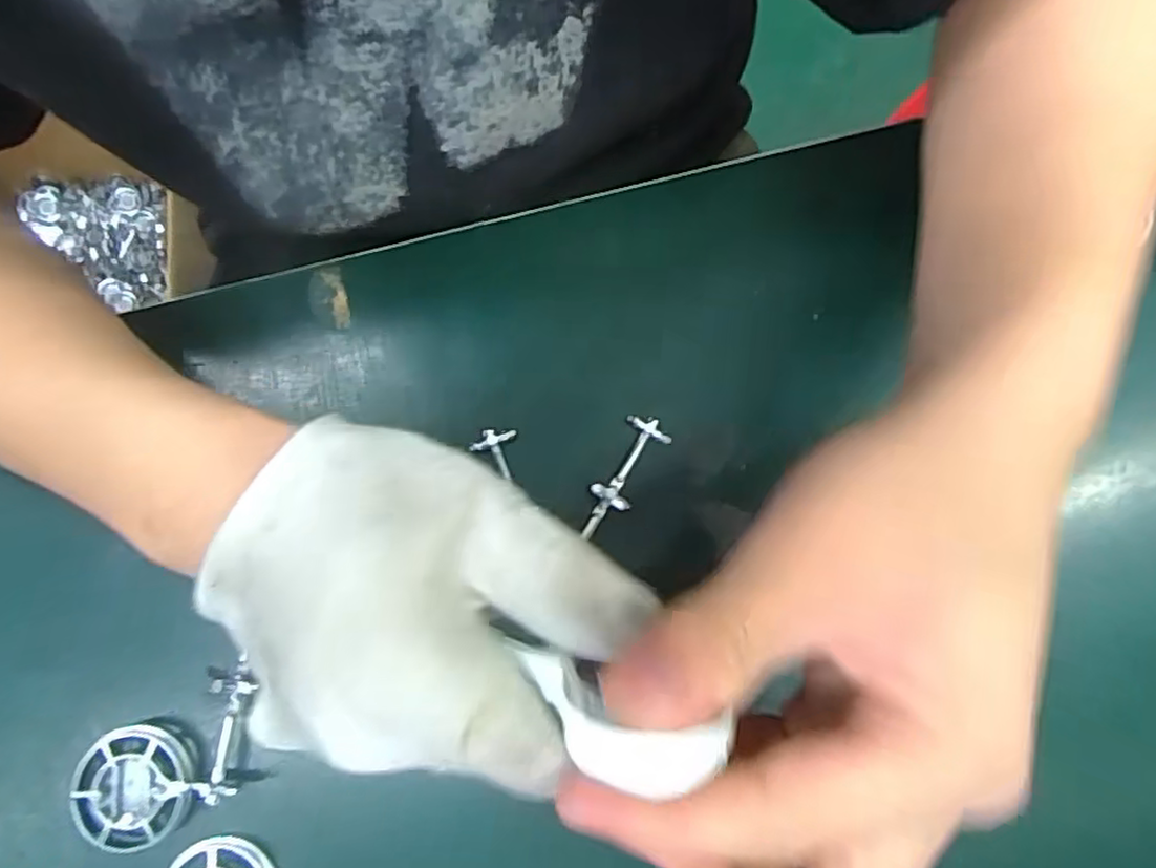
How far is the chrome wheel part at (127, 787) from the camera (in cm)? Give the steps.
Edge pixels: (135, 723), (135, 852)
Physical span ≈ 4.4 cm
Span in the image = 852 − 723 = 129 px
Focal length ≈ 700 px
Depth = focal length × physical span ÷ span in the image = 700 × 4.4 ÷ 129 = 23.9 cm
